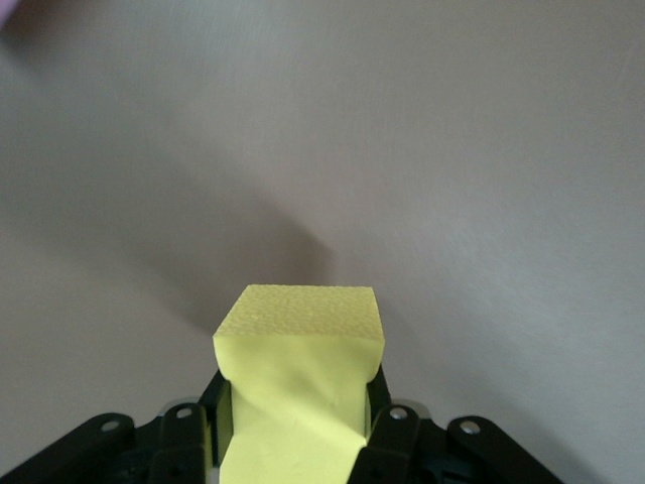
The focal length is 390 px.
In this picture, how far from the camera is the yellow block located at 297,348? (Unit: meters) 0.130
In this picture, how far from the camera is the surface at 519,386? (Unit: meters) 0.250
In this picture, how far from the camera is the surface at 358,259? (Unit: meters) 0.228
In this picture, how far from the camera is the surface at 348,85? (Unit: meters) 0.205
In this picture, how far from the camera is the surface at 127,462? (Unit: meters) 0.103
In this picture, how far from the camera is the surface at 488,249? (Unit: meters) 0.228
